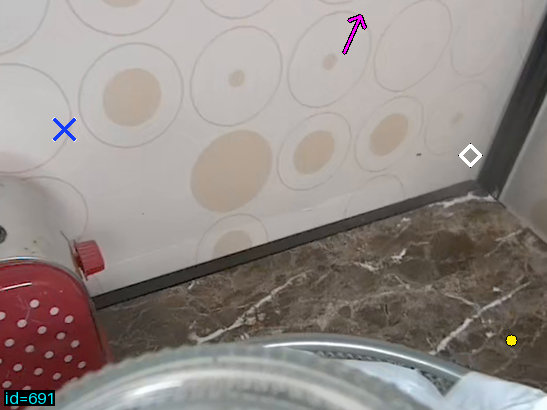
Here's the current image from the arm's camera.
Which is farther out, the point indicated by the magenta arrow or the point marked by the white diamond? the point marked by the white diamond
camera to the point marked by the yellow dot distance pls 24.0 inches
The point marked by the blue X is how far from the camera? 19.9 inches
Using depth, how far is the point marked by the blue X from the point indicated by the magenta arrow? 12.9 inches
